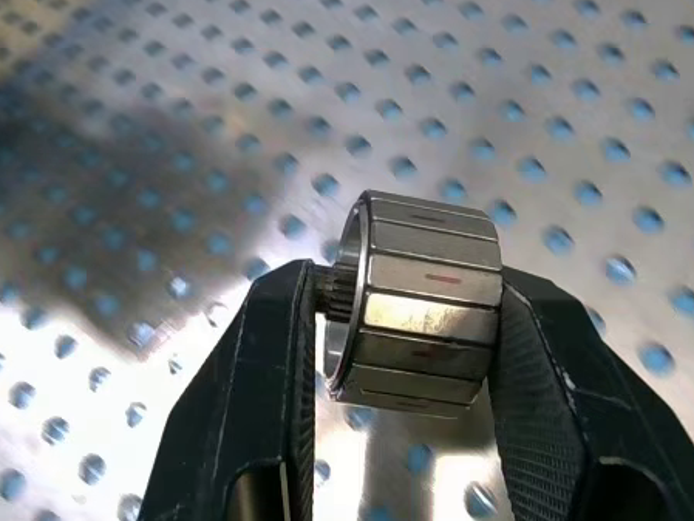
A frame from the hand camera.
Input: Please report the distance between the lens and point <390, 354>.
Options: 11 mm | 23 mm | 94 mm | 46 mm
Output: 94 mm
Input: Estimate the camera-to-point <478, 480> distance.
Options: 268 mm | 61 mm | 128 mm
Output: 128 mm
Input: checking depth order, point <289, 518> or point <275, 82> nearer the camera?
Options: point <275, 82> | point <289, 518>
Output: point <289, 518>
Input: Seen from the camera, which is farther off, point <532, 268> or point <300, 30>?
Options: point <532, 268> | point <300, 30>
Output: point <300, 30>
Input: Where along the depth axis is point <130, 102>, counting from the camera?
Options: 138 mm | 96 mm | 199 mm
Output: 199 mm
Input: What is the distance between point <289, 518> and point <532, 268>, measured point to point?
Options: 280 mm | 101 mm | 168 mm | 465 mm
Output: 101 mm
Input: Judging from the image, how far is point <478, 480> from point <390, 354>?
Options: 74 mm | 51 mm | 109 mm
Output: 51 mm
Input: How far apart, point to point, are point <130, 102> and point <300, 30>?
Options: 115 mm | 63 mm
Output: 63 mm
